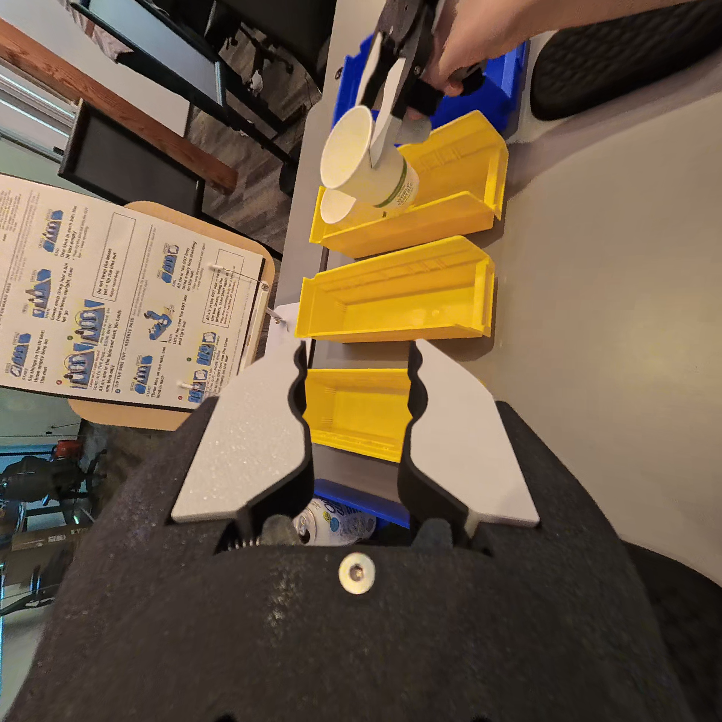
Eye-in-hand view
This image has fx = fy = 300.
Estimate how far from the lens the spot at (520, 157) is. I need it in m.
about 0.418 metres
What's the 3D distance the blue plastic bin at (351, 499) to the tan board at (266, 254), in m?
about 0.427 metres
Give the 3D distance separating the spot at (228, 343) and the spot at (222, 713). I need it in m.
about 0.528 metres
For this image, determine the depth of the tan board at (266, 254). I need it in m.
about 0.539 metres
how far away is the blue plastic bin at (351, 499) from the camera in this shot
I need it in m.
about 0.395 metres
Tell me the distance between the camera and the spot at (228, 343). I need it in m.
about 0.515 metres
how far away is the spot at (170, 204) from the camera in this shot
I need it in m.
about 0.887 metres
